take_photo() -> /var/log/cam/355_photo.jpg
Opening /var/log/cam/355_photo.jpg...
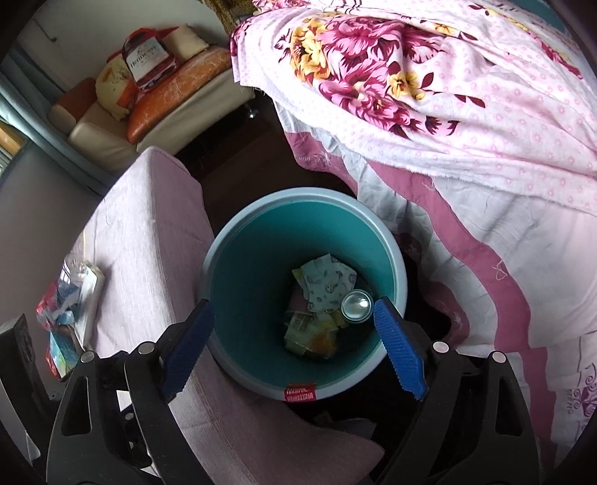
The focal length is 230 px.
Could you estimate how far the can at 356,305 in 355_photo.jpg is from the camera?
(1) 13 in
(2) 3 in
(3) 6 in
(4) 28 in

(1)

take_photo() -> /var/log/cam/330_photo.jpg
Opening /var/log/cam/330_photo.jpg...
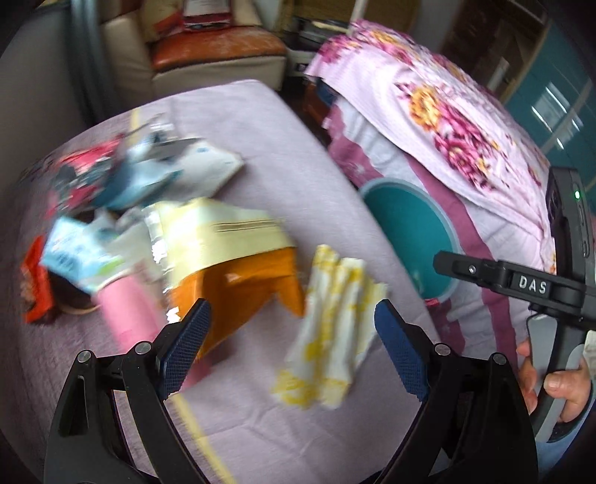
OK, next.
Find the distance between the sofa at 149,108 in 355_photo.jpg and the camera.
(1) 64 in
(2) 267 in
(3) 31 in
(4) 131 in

(3)

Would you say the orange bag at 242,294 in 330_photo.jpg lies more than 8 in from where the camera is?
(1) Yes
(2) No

(2)

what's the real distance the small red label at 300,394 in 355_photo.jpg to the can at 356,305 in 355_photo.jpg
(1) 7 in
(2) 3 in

(1)

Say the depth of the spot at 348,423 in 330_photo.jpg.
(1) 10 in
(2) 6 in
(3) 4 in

(2)

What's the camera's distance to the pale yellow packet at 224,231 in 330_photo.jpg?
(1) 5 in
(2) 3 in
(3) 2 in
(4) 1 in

(1)

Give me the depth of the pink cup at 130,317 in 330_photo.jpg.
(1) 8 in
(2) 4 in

(2)

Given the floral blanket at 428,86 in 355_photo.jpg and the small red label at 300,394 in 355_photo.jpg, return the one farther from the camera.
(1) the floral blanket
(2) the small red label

(2)

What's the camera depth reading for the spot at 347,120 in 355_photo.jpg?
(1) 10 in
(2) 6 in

(1)

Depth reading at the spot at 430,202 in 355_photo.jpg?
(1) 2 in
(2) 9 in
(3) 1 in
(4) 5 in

(2)

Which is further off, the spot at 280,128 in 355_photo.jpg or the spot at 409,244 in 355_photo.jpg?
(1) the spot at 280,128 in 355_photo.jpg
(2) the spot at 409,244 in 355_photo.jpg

(1)

